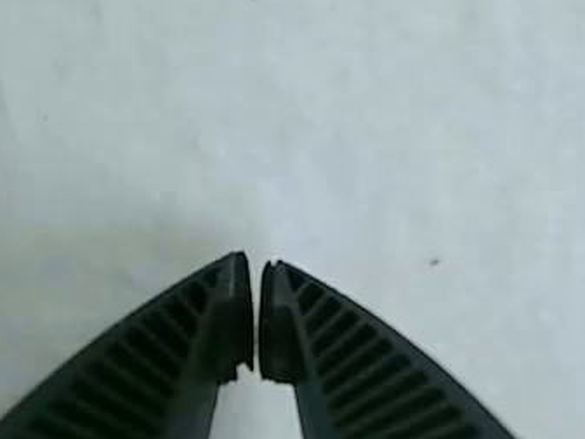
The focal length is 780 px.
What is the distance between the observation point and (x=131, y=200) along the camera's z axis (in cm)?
14.5

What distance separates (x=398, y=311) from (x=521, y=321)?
2.6 cm

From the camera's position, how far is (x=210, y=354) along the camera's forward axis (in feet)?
0.379

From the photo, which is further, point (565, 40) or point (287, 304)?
point (565, 40)

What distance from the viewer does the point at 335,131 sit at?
0.150 m

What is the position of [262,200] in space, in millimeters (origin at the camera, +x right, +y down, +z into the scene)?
(-6, -4, 148)

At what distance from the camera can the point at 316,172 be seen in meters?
0.150

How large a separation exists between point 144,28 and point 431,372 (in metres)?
0.083

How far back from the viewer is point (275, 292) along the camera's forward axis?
4.83 inches

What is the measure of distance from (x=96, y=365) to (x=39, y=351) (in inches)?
1.72

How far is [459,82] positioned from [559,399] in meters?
0.068

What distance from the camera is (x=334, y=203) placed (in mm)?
150

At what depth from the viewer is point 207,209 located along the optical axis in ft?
0.481

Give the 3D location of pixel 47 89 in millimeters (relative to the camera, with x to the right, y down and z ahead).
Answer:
(-44, -24, 143)

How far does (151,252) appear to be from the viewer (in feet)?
0.476

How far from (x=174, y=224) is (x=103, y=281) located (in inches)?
0.64

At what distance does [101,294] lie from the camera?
0.144 m

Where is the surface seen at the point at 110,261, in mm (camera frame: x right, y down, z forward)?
(-33, 8, 144)

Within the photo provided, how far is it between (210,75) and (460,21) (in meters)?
0.051

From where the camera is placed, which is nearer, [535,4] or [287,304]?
[287,304]

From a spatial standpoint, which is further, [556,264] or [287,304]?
[556,264]
